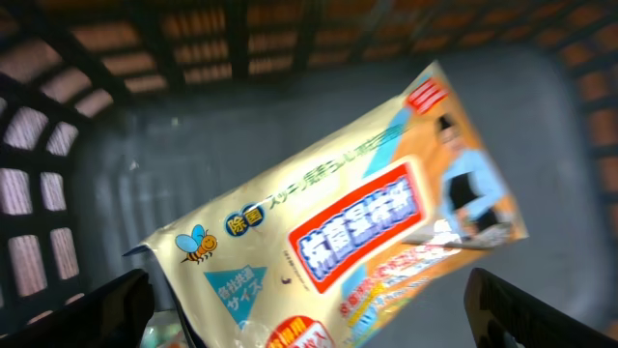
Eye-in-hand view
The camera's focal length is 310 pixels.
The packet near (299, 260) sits 0.072 m from the gripper's fingertips.
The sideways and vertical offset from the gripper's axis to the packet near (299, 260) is 0.004 m to the left and 0.042 m down.
